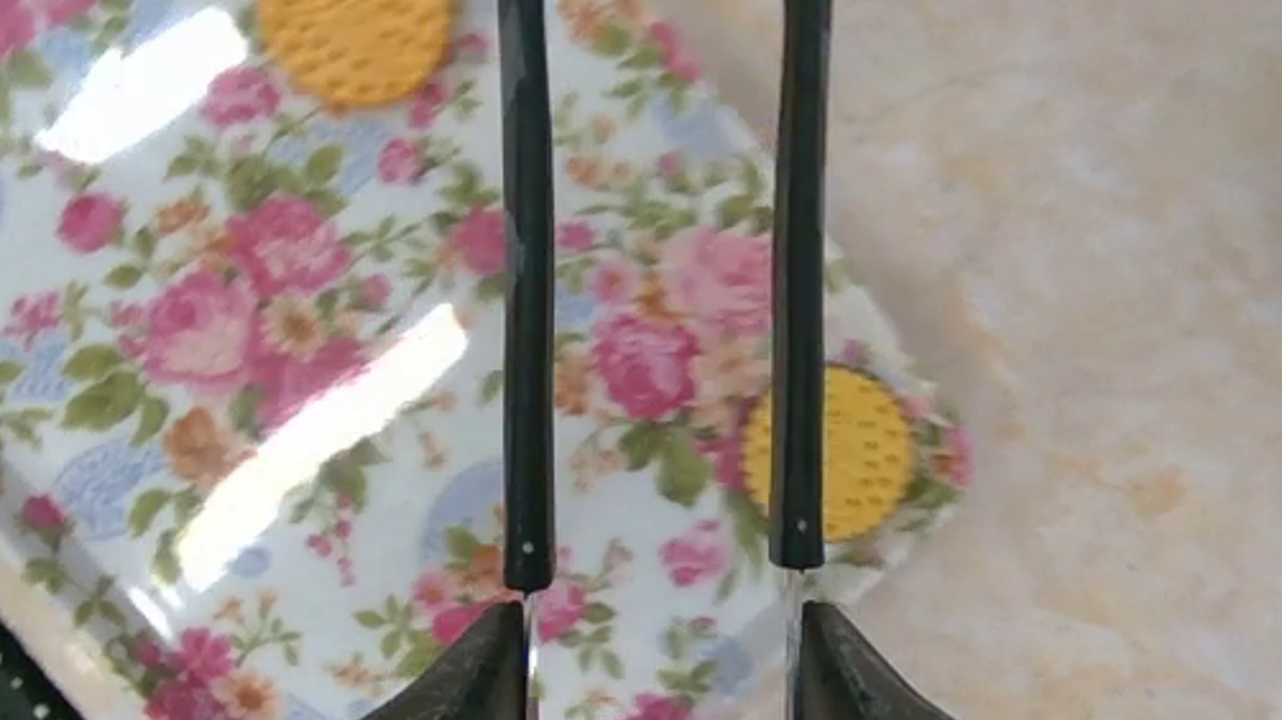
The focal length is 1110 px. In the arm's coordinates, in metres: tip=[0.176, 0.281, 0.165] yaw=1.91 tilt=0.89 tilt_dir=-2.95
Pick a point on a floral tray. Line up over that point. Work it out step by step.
Floral tray: at (113, 277)
Where the gripper would land: (580, 546)
Gap right in the image ≈ -0.120 m
Gap up in the image ≈ 0.070 m
Image right, in the arm's axes = (cos(yaw), sin(yaw)) = (cos(1.91), sin(1.91)) = (-0.333, 0.943)
Image up, in the arm's axes = (-sin(yaw), cos(yaw)) = (-0.943, -0.333)
Move = gap right × image right + gap up × image up = -0.120 × (-0.333, 0.943) + 0.070 × (-0.943, -0.333) = (-0.026, -0.136) m
New position = tip + move = (0.176, 0.281) + (-0.026, -0.136) = (0.150, 0.145) m
Length of the move = √((-0.026)² + (-0.136)²) = 0.138 m
Already lined up (within 0.02 m)? 0.138 ≥ 0.02, so no
